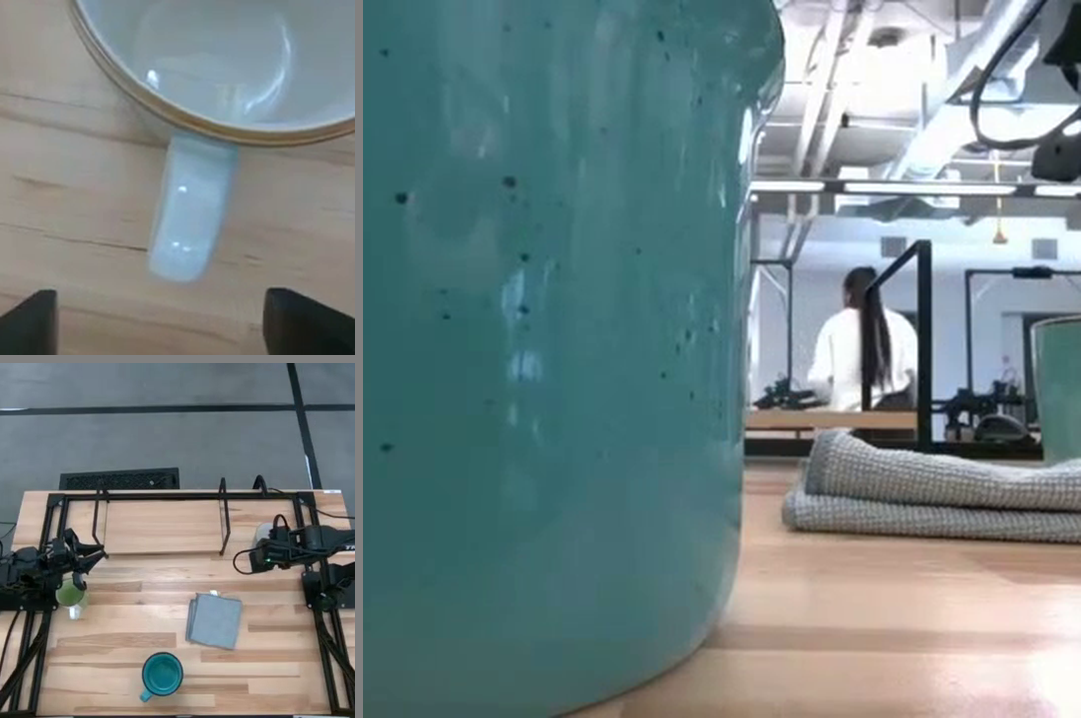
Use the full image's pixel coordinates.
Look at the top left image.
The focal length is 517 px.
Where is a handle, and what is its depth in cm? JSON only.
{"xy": [183, 224], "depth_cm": 12.8}
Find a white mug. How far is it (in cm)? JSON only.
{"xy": [285, 26], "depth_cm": 21.8}
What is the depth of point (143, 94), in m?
0.11
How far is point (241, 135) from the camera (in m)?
0.11
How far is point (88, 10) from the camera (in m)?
0.11
